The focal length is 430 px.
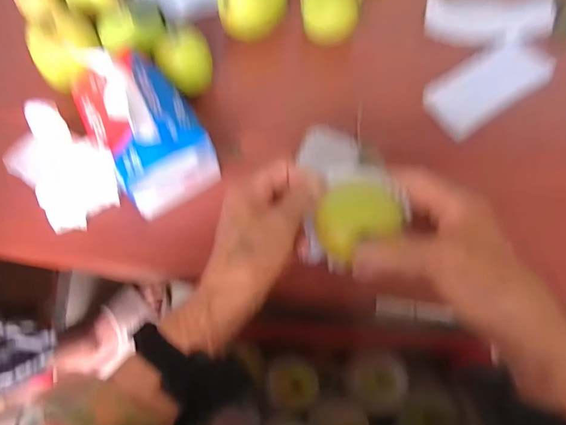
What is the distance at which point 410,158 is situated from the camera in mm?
449

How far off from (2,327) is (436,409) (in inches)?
20.75

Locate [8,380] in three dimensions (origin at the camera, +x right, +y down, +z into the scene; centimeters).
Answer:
(-32.7, 19.9, 45.1)

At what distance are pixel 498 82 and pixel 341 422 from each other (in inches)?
16.29

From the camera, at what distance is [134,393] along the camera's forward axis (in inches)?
9.51

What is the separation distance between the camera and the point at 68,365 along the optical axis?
0.701m

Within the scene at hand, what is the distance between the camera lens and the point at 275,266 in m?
0.280

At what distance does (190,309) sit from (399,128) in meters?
0.297

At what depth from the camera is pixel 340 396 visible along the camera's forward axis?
1.782ft

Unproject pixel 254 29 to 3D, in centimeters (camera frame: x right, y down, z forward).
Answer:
(-3.5, -19.5, 49.3)

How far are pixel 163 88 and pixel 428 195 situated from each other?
268 millimetres

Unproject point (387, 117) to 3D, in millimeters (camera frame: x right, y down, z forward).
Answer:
(101, -91, 462)

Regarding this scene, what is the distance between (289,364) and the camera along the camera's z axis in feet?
1.833

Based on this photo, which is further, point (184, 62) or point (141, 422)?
point (184, 62)

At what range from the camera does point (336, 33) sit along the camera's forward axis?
0.495 meters

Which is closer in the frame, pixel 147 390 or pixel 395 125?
pixel 147 390

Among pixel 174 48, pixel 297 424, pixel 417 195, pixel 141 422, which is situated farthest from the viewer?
pixel 297 424

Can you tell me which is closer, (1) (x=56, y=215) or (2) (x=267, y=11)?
(1) (x=56, y=215)

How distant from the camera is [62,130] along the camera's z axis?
1.311ft

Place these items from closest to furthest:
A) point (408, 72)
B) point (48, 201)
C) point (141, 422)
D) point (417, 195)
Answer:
point (141, 422) → point (417, 195) → point (48, 201) → point (408, 72)

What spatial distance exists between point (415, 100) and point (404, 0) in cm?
16.4

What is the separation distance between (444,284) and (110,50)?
39.2cm

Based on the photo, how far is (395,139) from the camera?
0.454 meters
